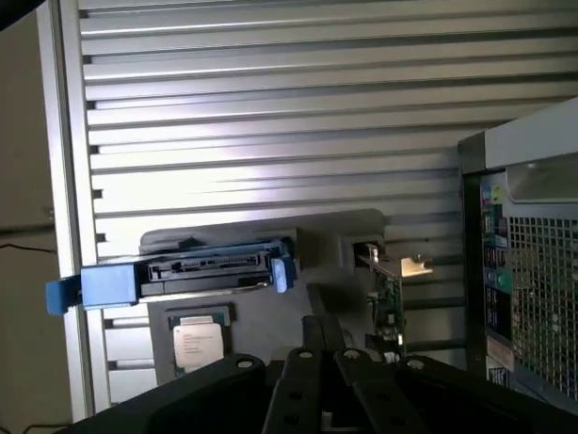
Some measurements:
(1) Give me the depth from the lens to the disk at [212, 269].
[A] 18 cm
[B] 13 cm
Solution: A
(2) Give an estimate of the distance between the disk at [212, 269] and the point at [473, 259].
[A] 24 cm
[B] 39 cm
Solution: A
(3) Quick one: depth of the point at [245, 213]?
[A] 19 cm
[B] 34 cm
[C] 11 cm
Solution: B
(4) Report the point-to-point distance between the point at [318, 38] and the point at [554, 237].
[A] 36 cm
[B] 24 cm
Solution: B
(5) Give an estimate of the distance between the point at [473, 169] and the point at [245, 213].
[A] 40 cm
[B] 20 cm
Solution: B
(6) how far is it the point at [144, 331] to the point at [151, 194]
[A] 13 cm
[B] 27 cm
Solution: A
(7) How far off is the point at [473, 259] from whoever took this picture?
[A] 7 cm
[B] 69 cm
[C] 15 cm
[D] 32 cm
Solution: D
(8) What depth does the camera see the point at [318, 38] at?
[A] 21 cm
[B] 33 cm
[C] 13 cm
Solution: B
